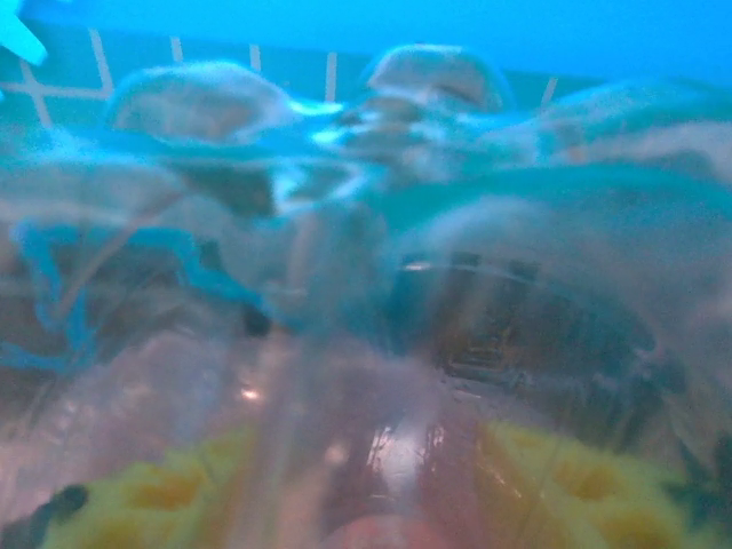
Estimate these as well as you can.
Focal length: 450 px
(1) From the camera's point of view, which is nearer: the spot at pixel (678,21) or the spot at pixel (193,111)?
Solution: spot at pixel (193,111)
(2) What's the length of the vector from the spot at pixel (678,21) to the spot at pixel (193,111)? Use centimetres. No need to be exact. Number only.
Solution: 22
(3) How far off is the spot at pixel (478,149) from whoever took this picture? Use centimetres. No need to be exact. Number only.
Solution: 17
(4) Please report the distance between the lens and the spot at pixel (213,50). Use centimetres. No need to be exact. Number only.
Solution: 21
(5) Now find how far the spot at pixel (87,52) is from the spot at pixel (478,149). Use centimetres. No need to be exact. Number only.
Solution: 19
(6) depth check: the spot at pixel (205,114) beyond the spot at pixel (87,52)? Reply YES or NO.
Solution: NO
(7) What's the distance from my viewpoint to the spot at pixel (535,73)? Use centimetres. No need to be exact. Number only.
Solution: 22
